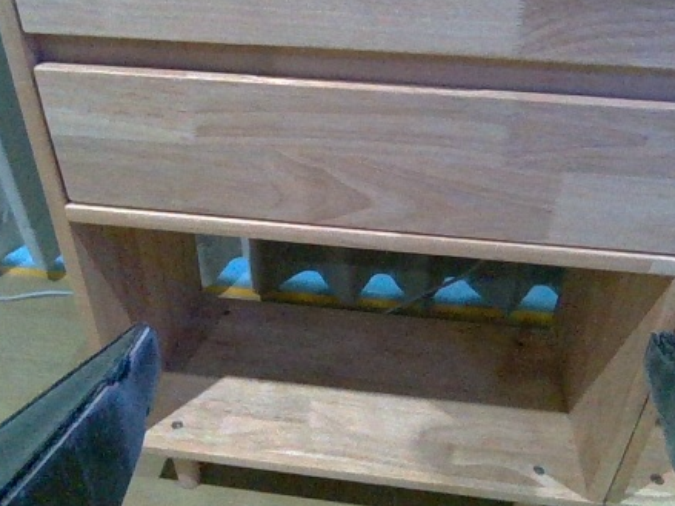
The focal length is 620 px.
Of point (x=572, y=143) and point (x=216, y=439), the lower depth value goes to point (x=572, y=143).
Of point (x=3, y=434) and point (x=169, y=83), the camera is closer to point (x=3, y=434).
Of point (x=189, y=366) and point (x=525, y=46), the more distant from the viewpoint is point (x=189, y=366).
Along the camera's viewing axis, point (x=239, y=359) is 855 mm out.
Point (x=525, y=46) and point (x=239, y=359) are 589 mm apart.
